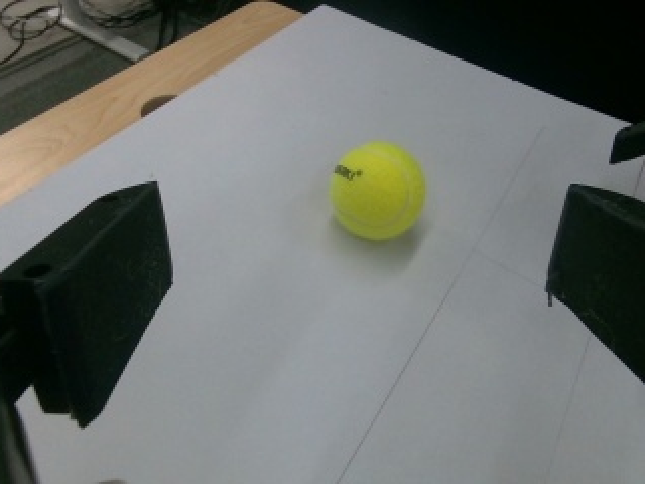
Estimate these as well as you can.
depth to the tennis ball - 27.7 cm
grip width for the tennis ball - 6.3 cm
